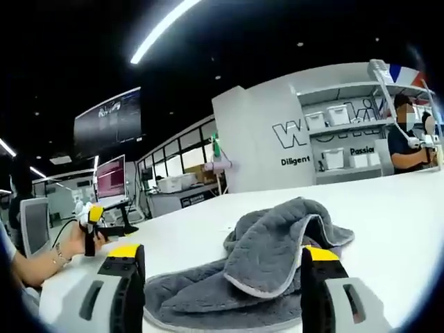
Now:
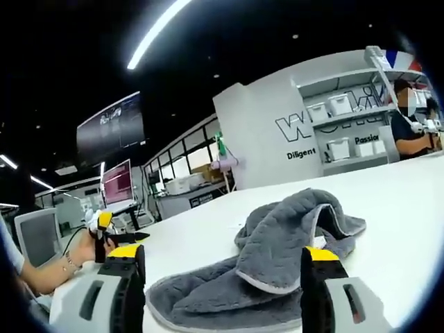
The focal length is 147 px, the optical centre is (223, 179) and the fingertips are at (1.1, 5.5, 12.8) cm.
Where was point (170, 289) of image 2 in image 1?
[159, 289]
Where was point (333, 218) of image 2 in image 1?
[321, 228]
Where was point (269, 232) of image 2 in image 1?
[258, 239]
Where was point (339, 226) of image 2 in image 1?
[326, 236]
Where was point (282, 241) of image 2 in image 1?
[270, 248]
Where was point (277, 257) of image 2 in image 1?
[265, 262]
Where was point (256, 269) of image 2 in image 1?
[243, 273]
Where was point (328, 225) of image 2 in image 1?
[316, 234]
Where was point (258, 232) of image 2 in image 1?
[247, 238]
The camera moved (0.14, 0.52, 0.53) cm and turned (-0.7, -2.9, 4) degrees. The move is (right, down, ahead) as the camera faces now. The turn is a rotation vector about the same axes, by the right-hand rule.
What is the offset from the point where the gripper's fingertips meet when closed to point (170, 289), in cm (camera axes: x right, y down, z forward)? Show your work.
Same point in image 1: (159, 289)
Lens distortion: too large to triangulate
Depth ≈ 14.8 cm
Right of the camera ≈ -7.1 cm
Down from the camera ≈ 15.0 cm
Offset = (right, down, depth) - fingertips = (-7.1, 15.0, 14.8) - (1.1, 5.5, 12.8) = (-8.2, 9.5, 2.0) cm
If I closed now, would that point be between the fingertips? no
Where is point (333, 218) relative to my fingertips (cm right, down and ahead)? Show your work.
Same point in image 1: (321, 228)
Lens distortion: too large to triangulate
Depth ≈ 17.5 cm
Right of the camera ≈ 17.1 cm
Down from the camera ≈ 6.0 cm
Offset = (right, down, depth) - fingertips = (17.1, 6.0, 17.5) - (1.1, 5.5, 12.8) = (16.0, 0.5, 4.7) cm
If I closed now, would that point be between the fingertips? no
